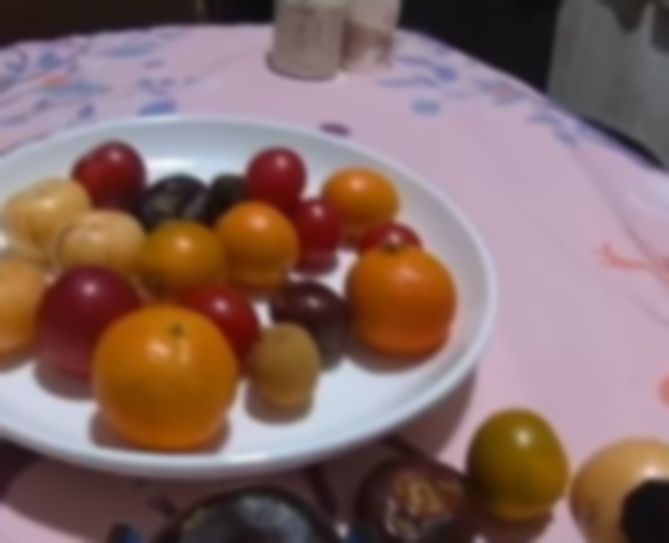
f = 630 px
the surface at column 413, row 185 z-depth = 13.1 inches
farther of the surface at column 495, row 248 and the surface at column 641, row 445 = the surface at column 495, row 248
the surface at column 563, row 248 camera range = 14.7 inches
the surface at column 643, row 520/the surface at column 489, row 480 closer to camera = the surface at column 643, row 520
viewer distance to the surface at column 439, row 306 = 9.5 inches
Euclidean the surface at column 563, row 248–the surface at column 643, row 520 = 10.2 inches
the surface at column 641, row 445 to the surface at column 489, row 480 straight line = 2.2 inches
